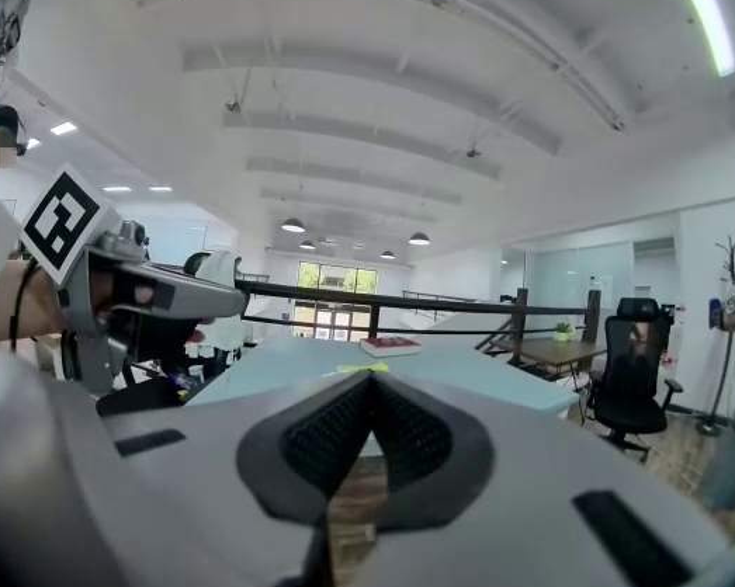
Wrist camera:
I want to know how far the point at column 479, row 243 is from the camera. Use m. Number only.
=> 4.44
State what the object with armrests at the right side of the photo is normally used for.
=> It is an office chair, normally used for sitting on while working.
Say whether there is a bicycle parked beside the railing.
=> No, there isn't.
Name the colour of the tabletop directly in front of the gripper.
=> The tabletop is light blue.
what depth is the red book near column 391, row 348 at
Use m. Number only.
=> 1.00
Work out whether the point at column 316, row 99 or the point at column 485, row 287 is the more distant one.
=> point at column 485, row 287
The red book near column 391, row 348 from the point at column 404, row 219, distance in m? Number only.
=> 5.74
